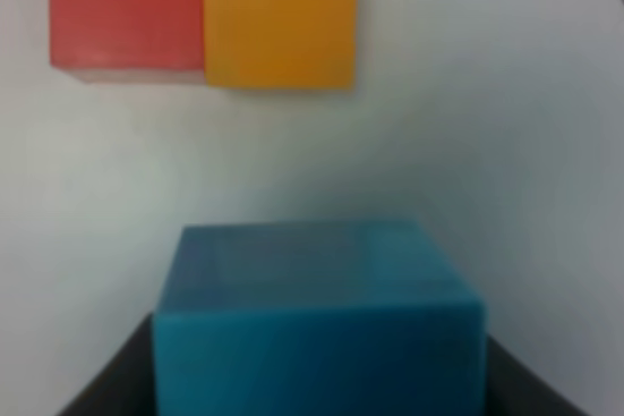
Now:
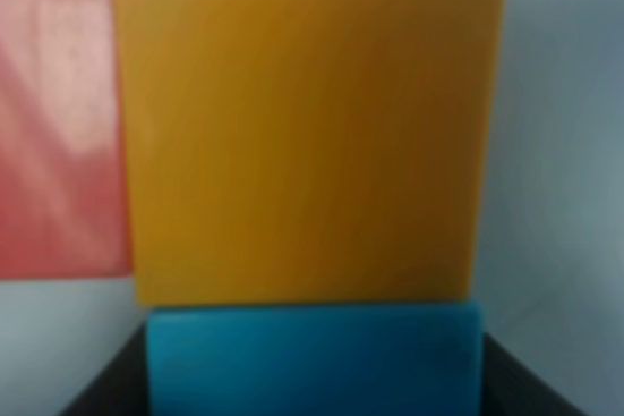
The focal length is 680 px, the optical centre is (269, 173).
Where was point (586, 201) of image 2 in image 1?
[442, 47]
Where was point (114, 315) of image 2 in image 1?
[207, 135]
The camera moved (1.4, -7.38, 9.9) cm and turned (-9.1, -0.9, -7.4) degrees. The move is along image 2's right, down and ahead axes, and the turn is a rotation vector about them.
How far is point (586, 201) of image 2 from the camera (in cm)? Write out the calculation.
Same point in image 1: (442, 47)
Lens distortion: small
Without the rotation = (442, 47) rotated by (9.1, 0.9, 7.4) degrees = (483, -44)
Shift in y = -44 - 201 = -245 px
Pixels from centre = -44 - 173 = -217 px
Depth = (focal length · move down - pixels from centre · move ahead) / shift = (680 · (-7.38) - (-217) · 9.9) / (-245) = (-5018.4 - (-2148.3)) / (-245) = -2870.1 / (-245) = 11.7 cm
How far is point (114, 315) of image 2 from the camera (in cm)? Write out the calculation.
Same point in image 1: (207, 135)
Lens distortion: small
Without the rotation = (207, 135) rotated by (9.1, 0.9, 7.4) degrees = (229, 18)
Shift in y = 18 - 315 = -297 px
Pixels from centre = 18 - 173 = -155 px
Depth = (focal length · move down - pixels from centre · move ahead) / shift = (680 · (-7.38) - (-155) · 9.9) / (-297) = (-5018.4 - (-1534.5)) / (-297) = -3483.9 / (-297) = 11.7 cm
